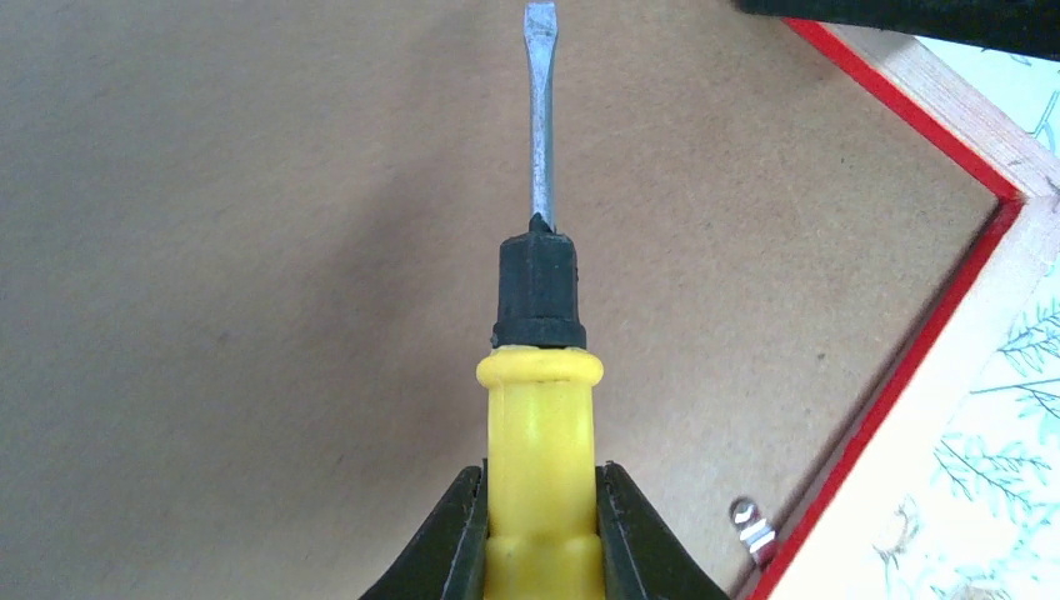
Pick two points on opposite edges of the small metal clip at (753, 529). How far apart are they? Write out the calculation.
Physical size: about 1.9 cm
Opposite edges: (734, 500), (771, 557)
Size in pixels = sqrt((771 - 734)^2 + (557 - 500)^2) = 68 px
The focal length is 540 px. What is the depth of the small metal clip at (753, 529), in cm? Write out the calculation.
Distance = focal length * physical size / size in pixels = 540 * 1.9 / 68 = 15.1 cm
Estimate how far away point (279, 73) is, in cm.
13.2
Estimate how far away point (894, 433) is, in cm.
14.6
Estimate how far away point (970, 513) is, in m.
0.160
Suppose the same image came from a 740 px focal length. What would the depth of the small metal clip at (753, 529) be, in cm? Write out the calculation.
Distance = focal length * physical size / size in pixels = 740 * 1.9 / 68 = 20.7 cm
